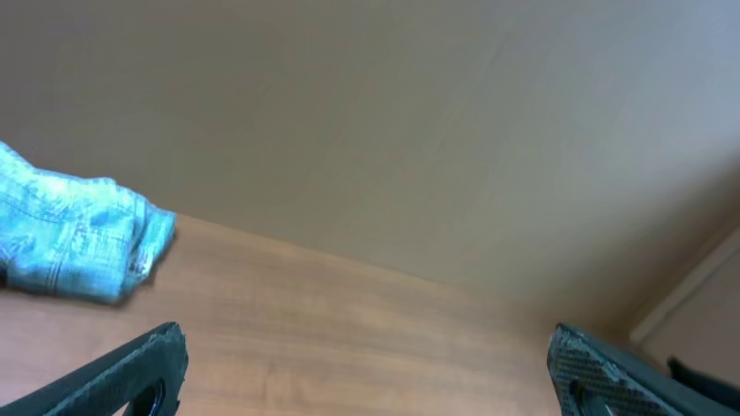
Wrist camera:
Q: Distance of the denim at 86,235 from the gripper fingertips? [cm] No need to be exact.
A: 43 cm
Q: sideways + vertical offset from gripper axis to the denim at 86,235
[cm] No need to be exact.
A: left by 30 cm, down by 13 cm
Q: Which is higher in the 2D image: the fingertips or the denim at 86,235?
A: the denim at 86,235
